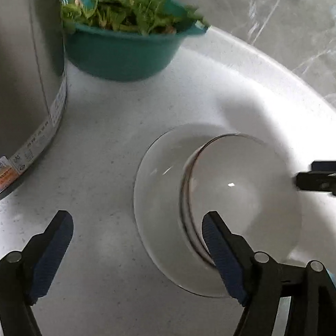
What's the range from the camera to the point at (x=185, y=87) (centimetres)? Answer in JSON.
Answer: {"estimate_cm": 35.2}
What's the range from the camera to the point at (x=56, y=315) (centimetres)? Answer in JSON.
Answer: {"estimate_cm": 15.6}
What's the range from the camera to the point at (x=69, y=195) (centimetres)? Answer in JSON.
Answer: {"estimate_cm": 21.4}
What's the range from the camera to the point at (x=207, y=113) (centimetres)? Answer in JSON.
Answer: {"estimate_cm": 33.9}
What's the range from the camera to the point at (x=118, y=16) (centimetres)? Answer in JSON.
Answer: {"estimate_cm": 24.6}
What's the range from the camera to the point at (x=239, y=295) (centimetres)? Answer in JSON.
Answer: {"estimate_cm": 6.8}
